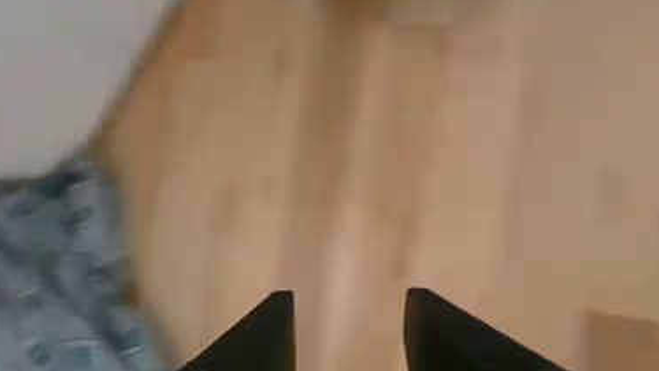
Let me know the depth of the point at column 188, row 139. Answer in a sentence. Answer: From the lens, the point at column 188, row 139 is about 14.8 inches away.
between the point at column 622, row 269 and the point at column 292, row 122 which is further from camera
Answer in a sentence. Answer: Of the point at column 622, row 269 and the point at column 292, row 122, the one farther from the camera is the point at column 292, row 122.
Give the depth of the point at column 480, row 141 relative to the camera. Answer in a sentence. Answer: The depth of the point at column 480, row 141 is 12.6 inches.
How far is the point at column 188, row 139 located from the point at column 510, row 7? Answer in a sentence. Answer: As the crow flies, the point at column 188, row 139 to the point at column 510, row 7 is 8.3 inches.
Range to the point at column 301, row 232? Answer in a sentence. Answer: The z-distance from the camera to the point at column 301, row 232 is 13.6 inches.
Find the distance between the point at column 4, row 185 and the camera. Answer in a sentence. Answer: Looking through the camera, the point at column 4, row 185 is about 14.6 inches away.
